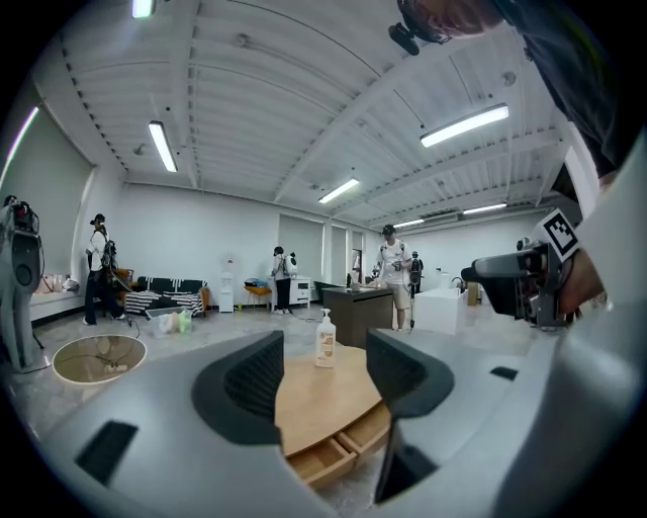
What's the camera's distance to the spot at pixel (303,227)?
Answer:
Approximately 4.464 m.
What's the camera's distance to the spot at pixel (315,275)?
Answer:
Approximately 4.618 m.
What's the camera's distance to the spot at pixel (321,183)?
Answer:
Approximately 3.172 m.
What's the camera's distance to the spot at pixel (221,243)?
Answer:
Approximately 3.069 m.
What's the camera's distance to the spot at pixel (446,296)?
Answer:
Approximately 1.896 m.
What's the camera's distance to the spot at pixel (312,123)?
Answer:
Approximately 1.643 m.
